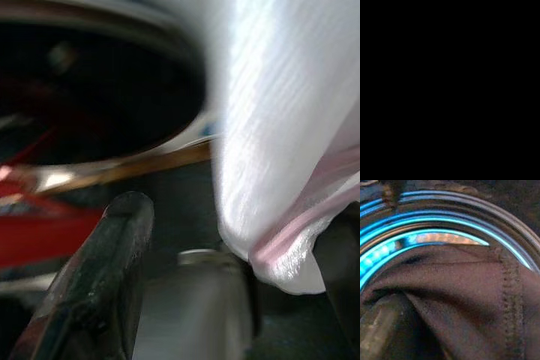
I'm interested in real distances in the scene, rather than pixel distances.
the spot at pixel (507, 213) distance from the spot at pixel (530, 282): 44.8 centimetres
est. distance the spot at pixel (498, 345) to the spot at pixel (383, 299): 3.7 centimetres
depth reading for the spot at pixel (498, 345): 7.5 centimetres
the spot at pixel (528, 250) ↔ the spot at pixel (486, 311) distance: 45.4 centimetres
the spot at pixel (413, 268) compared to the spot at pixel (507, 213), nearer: the spot at pixel (413, 268)
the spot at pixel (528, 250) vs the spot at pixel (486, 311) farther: the spot at pixel (528, 250)
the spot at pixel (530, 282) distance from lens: 7.9 centimetres
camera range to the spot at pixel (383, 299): 8.2 centimetres
